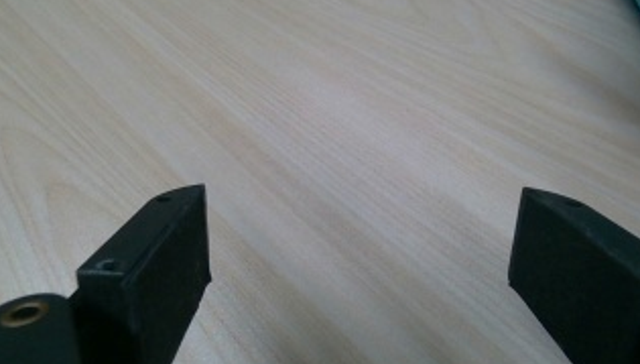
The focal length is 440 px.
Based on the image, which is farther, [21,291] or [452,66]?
[452,66]

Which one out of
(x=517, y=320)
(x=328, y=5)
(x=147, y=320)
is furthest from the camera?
(x=328, y=5)

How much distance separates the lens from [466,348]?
0.12 meters

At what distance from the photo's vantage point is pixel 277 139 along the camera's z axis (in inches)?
6.64

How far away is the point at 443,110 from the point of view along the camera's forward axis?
0.17m

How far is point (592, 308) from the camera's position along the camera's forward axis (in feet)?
0.24

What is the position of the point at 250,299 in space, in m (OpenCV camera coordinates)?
(-0.021, 0.036, 0.135)

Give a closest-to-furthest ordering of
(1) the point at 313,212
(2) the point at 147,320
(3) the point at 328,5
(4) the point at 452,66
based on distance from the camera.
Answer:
(2) the point at 147,320
(1) the point at 313,212
(4) the point at 452,66
(3) the point at 328,5

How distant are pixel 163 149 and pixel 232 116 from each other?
0.097ft

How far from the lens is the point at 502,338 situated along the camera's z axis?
0.12 meters

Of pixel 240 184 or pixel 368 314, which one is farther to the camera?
pixel 240 184

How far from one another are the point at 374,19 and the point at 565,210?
0.476 feet

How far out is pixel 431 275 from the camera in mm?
135

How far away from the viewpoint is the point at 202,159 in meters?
0.17

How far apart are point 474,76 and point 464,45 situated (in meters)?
0.02

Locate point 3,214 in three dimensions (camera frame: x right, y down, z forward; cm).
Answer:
(-11.6, 1.2, 15.9)

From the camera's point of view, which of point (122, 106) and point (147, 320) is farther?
point (122, 106)

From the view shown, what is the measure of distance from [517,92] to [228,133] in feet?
0.37

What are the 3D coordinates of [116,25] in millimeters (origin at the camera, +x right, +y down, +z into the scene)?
(-100, -77, 215)

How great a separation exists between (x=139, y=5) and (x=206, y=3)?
0.04 m

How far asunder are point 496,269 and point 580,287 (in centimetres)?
5.9

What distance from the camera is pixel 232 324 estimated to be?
13.2cm

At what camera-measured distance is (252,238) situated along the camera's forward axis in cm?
14.7
